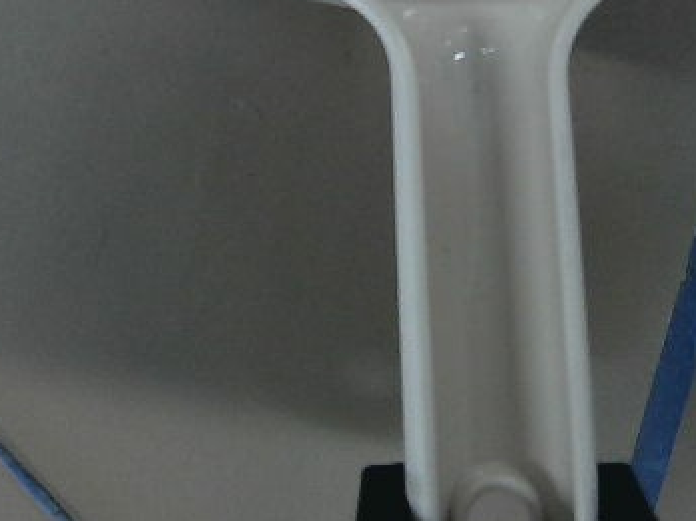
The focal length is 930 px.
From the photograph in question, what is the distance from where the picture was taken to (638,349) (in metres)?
0.24

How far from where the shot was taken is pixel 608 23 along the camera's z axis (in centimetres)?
22.8

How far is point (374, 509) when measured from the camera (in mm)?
137

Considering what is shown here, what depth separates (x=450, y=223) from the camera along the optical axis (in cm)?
15.6

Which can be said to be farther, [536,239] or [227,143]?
[227,143]

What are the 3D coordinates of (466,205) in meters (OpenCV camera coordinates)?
(0.020, -0.009, 0.156)

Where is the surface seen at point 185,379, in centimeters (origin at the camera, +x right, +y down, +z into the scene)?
(-4.2, 3.1, 25.1)

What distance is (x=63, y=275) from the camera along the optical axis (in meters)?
0.25

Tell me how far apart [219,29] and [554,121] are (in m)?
0.12

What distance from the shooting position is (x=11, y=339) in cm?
25.3

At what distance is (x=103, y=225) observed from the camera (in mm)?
246

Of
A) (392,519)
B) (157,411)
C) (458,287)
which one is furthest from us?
(157,411)

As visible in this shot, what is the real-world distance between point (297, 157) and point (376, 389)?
64mm

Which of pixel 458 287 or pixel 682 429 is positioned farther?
pixel 682 429

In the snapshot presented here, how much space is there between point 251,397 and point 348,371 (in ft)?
0.09

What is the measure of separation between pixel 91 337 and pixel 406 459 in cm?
13.0

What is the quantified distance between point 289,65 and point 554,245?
0.365 feet

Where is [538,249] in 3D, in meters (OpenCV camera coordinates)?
(0.031, -0.002, 0.150)

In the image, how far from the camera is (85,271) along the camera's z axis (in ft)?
0.81

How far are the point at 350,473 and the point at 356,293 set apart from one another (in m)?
0.05

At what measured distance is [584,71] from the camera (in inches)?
9.06

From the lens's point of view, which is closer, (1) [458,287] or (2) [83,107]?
(1) [458,287]

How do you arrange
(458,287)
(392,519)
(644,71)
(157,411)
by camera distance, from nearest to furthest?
(392,519) < (458,287) < (644,71) < (157,411)
